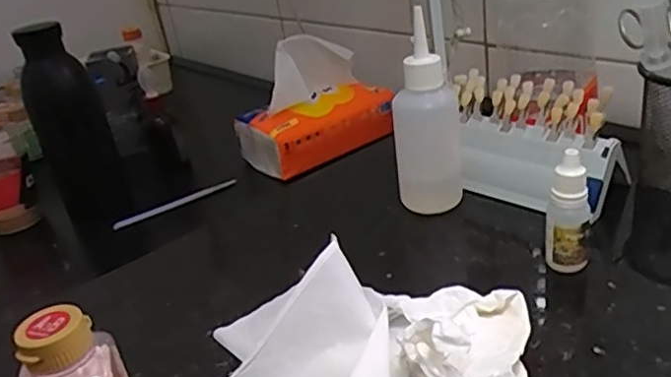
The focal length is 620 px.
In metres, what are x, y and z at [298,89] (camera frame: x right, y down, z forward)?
(-0.044, -0.117, 0.729)

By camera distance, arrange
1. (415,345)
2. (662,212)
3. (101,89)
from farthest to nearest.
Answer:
(101,89) → (662,212) → (415,345)

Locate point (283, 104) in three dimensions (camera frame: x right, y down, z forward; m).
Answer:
(-0.060, -0.097, 0.722)

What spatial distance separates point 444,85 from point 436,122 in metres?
0.027

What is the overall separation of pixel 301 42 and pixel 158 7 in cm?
71.9

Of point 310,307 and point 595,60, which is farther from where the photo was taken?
point 595,60

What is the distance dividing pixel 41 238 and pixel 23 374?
500mm

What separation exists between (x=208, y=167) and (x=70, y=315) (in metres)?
0.542

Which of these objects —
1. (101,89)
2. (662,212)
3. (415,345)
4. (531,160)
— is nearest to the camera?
(415,345)

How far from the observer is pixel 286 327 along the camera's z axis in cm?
33.0

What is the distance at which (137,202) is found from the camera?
77.7cm

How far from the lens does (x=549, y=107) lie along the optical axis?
0.445 metres

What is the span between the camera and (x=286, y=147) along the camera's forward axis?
69.0cm

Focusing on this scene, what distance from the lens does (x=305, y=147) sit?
2.308ft

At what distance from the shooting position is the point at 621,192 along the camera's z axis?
44.9 centimetres

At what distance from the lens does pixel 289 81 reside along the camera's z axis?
714 mm

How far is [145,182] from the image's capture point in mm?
773

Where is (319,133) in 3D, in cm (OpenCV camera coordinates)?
(-1.8, -6.3, 70.8)

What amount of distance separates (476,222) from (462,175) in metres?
0.038

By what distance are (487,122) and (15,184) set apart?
530 mm

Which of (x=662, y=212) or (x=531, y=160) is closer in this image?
(x=531, y=160)

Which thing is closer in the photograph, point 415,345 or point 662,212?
point 415,345

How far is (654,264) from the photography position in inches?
20.09
